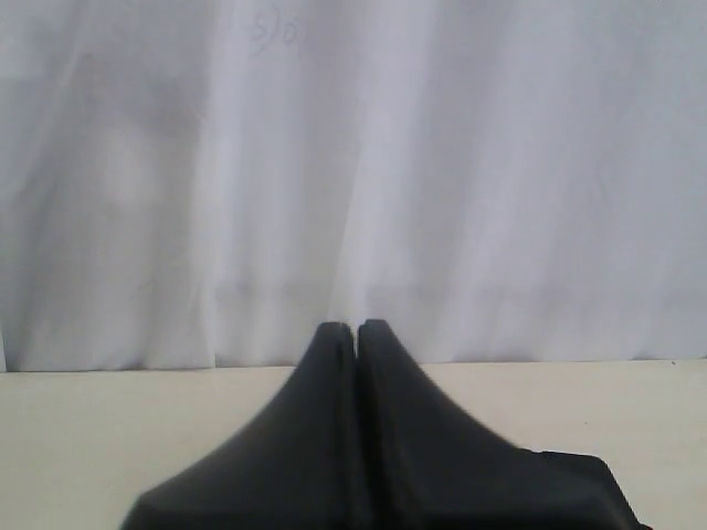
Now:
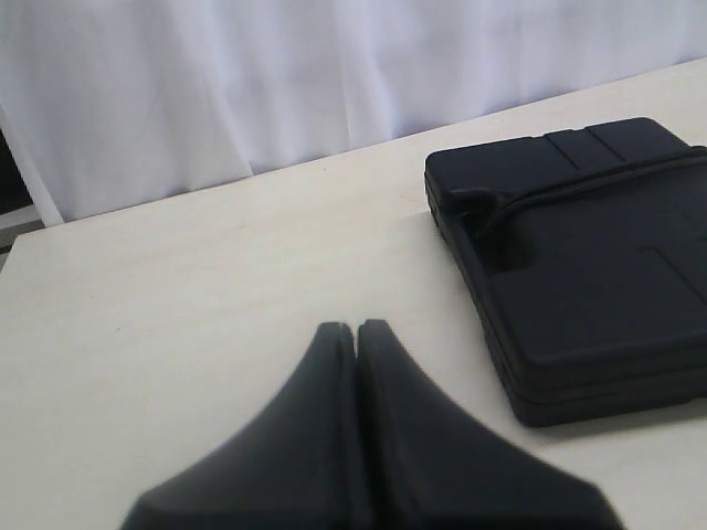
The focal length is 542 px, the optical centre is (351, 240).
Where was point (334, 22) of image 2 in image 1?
[336, 256]
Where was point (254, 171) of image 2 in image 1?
[217, 364]
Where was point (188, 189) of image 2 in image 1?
[146, 367]
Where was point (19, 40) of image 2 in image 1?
[33, 206]
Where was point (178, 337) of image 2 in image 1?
out of view
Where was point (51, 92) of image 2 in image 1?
[45, 255]
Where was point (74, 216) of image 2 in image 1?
[19, 369]
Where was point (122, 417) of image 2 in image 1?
out of view
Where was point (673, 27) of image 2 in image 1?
[636, 328]
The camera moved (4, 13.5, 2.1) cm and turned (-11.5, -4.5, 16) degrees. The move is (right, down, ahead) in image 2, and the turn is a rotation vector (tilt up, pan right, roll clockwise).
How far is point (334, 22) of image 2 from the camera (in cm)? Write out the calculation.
In image 1: (336, 256)
Lens distortion: small
Corrected for the turn = (336, 256) rotated by (11.5, 4.5, -16) degrees = (368, 145)
Disparity in y = 145 - 22 = 123 px
Pixels from centre = 145 - 240 = -95 px
Depth = (focal length * move down - pixels from centre * move ahead) / disparity = (542 * 13.5 - (-95) * 2.1) / 123 = (7317 - (-199.5)) / 123 = 7516.5 / 123 = 61.1 cm
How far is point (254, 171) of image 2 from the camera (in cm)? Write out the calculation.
In image 1: (217, 364)
Lens distortion: small
Corrected for the turn = (217, 364) rotated by (11.5, 4.5, -16) degrees = (287, 278)
Disparity in y = 278 - 171 = 107 px
Pixels from centre = 278 - 240 = 38 px
Depth = (focal length * move down - pixels from centre * move ahead) / disparity = (542 * 13.5 - 38 * 2.1) / 107 = (7317 - 79.8) / 107 = 7237.2 / 107 = 67.6 cm
